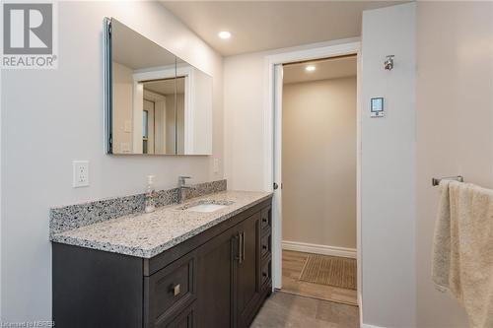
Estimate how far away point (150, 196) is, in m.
1.654
